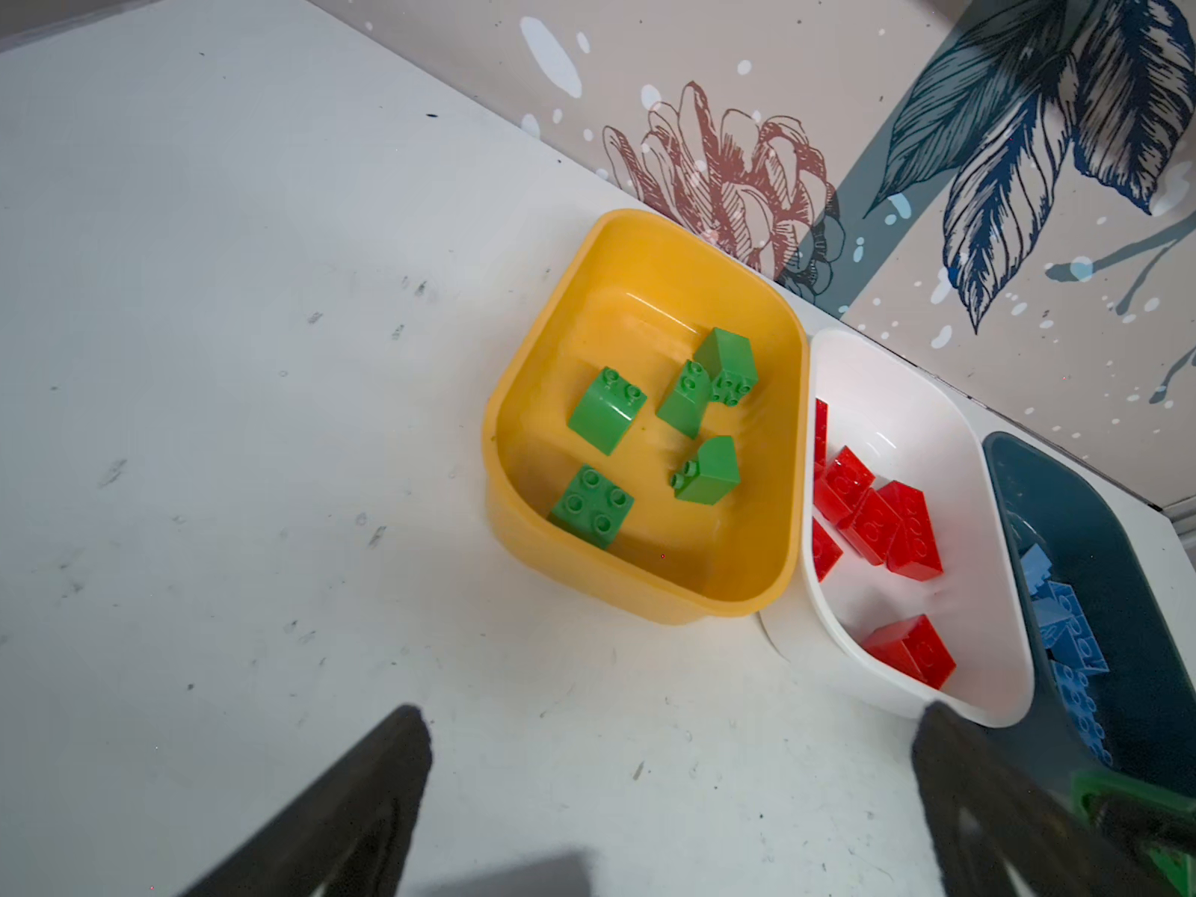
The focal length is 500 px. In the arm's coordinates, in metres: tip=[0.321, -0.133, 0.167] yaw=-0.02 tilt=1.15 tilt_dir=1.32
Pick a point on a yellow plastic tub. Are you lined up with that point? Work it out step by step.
Yellow plastic tub: pixel (649, 288)
Going straight down, the gripper lands at: (493, 785)
Gap right in the picture ≈ 0.054 m
Gap up in the picture ≈ 0.298 m
Picture right, in the arm's axes = (cos(yaw), sin(yaw)) = (cos(-0.02), sin(-0.02)) = (1.000, -0.020)
Picture up, in the arm's axes = (-sin(yaw), cos(yaw)) = (0.020, 1.000)
Move = gap right * picture right + gap up * picture up = 0.054 * (1.000, -0.020) + 0.298 * (0.020, 1.000) = (0.060, 0.297) m
New position = tip + move = (0.321, -0.133) + (0.060, 0.297) = (0.381, 0.164) m
Distance to move = sqrt(0.060^2 + 0.297^2) = 0.303 m
Lined up (within 0.02 m)? 0.303 >= 0.02, so no
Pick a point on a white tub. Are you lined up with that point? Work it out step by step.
White tub: pixel (898, 421)
Going straight down, the gripper lands at: (493, 785)
Gap right in the picture ≈ 0.286 m
Gap up in the picture ≈ 0.250 m
Picture right, in the arm's axes = (cos(yaw), sin(yaw)) = (cos(-0.02), sin(-0.02)) = (1.000, -0.020)
Picture up, in the arm's axes = (-sin(yaw), cos(yaw)) = (0.020, 1.000)
Move = gap right * picture right + gap up * picture up = 0.286 * (1.000, -0.020) + 0.250 * (0.020, 1.000) = (0.291, 0.244) m
New position = tip + move = (0.321, -0.133) + (0.291, 0.244) = (0.612, 0.111) m
Distance to move = sqrt(0.291^2 + 0.244^2) = 0.380 m
Lined up (within 0.02 m)? 0.380 >= 0.02, so no
